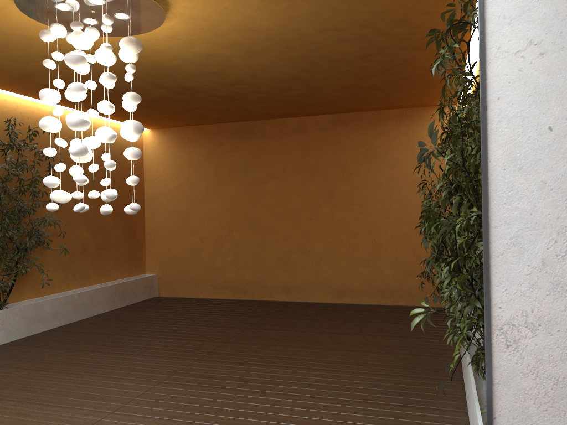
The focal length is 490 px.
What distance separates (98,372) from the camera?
4.57 meters

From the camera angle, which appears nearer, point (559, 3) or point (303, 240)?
point (559, 3)

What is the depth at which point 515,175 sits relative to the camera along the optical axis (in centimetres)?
179

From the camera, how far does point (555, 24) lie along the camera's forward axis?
1.75m

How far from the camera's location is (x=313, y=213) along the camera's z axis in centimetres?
791

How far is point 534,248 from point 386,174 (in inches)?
230

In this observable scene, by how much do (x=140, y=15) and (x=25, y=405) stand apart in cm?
309

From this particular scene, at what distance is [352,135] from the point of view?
25.3 feet

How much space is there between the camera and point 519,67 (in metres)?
1.79

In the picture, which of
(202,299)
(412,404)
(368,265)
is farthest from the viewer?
(202,299)

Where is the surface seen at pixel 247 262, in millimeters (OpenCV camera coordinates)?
(-601, 843, 8263)

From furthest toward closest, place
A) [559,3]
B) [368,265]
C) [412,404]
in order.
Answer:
[368,265], [412,404], [559,3]

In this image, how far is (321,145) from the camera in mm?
7856

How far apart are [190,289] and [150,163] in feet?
7.75

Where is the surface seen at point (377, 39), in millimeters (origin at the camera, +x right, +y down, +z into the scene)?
(841, -1555, 4400)

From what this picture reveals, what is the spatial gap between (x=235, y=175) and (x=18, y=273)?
3.67 metres

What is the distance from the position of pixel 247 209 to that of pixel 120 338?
3.19 meters

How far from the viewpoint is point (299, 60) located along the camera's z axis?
4.98 metres

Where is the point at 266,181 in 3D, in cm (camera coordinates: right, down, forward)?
(-28, -51, 815)

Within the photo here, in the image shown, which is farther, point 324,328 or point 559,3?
point 324,328

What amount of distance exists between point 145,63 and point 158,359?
9.81ft

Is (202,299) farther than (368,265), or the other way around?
(202,299)

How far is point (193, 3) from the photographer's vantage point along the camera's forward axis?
357 centimetres
